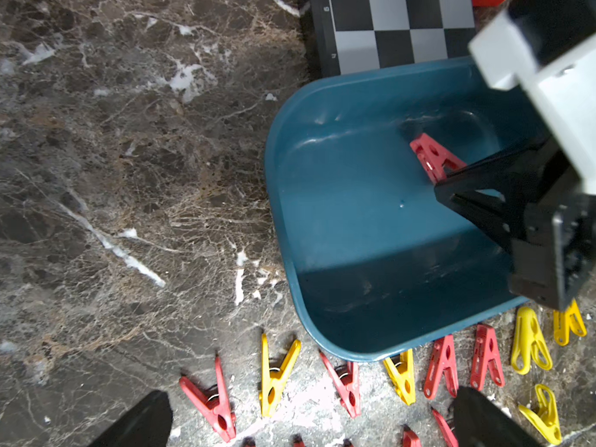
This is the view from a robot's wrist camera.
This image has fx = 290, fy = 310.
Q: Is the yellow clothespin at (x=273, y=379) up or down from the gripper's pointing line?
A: Down
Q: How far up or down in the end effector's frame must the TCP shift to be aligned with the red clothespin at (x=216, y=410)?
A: Down: 4.4 inches
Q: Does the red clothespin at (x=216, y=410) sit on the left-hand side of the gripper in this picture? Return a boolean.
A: True
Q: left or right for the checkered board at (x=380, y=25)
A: Right
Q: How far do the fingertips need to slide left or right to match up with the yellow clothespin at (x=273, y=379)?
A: Left: 1.0 inches
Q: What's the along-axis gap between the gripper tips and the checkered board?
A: 8.1 inches
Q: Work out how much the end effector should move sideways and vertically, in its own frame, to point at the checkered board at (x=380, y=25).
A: Right: 2.2 inches; up: 4.8 inches
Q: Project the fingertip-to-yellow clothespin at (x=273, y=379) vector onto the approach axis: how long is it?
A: 3.5 inches
